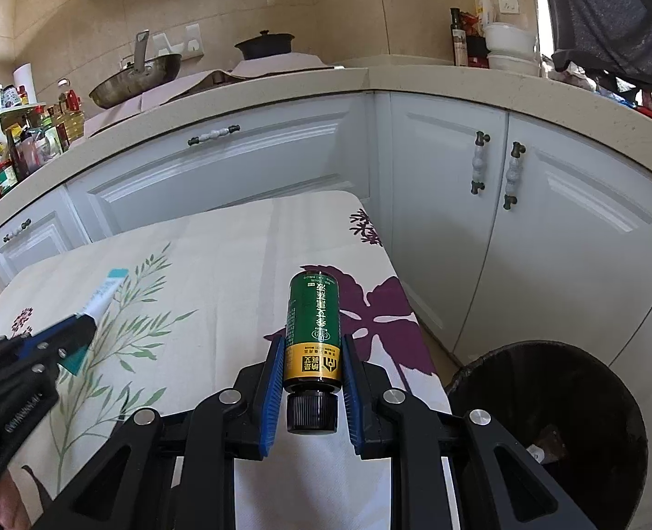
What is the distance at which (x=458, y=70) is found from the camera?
0.361m

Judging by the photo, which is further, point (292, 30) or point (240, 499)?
point (292, 30)

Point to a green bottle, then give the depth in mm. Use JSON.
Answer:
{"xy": [313, 316], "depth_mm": 114}

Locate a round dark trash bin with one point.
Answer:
(598,381)

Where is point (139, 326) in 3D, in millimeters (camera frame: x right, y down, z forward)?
(-163, 53, 206)

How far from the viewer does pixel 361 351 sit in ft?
0.561

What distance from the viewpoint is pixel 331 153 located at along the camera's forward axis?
2.267 ft

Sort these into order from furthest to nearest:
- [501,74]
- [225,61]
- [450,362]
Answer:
[225,61] → [450,362] → [501,74]

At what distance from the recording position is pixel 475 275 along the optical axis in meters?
0.552

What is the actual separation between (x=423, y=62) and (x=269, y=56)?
0.466m

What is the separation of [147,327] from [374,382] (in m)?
0.206

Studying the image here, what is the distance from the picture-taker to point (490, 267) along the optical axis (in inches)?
19.82

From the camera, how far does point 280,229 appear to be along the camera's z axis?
30.7 cm

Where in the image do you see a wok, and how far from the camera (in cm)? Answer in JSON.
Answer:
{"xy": [137, 84], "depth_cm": 52.7}

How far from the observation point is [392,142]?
0.664 meters

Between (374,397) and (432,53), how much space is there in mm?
980

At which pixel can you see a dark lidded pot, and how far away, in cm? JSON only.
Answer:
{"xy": [263, 45], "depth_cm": 66.5}

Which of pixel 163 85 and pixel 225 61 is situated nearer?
pixel 163 85

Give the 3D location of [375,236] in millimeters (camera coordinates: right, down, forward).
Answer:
(49, -29, 277)

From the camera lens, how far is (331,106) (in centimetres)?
62.0

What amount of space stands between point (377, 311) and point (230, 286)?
128mm
